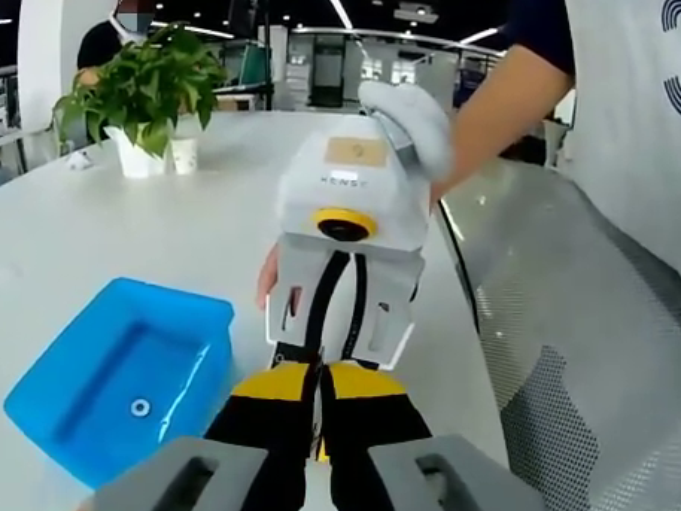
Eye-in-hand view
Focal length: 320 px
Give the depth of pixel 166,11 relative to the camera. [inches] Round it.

132

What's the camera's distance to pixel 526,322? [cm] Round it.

27

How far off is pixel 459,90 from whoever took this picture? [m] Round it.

4.85

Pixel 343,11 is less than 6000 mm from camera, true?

yep

